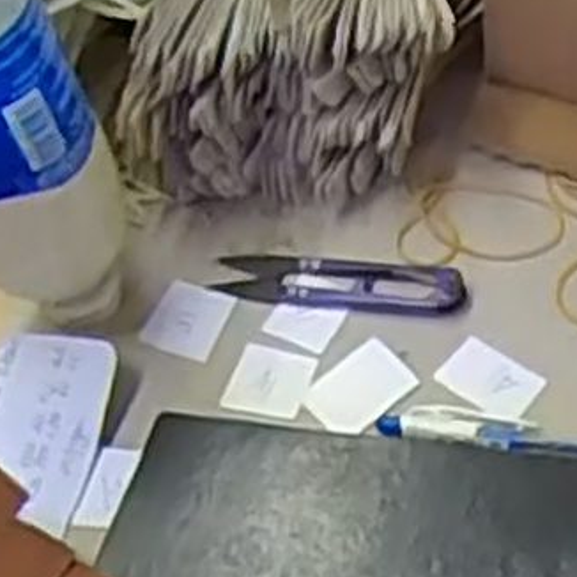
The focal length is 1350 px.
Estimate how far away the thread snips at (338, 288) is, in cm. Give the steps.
Edge pixels: (210, 285), (466, 303)
Actual size ≈ 10.0 cm
Size in the image = sqrt((466 - 210)^2 + (303 - 285)^2) = 257 px
Depth = focal length * actual size / size in the image = 1350 * 10.0 / 257 = 52.5 cm
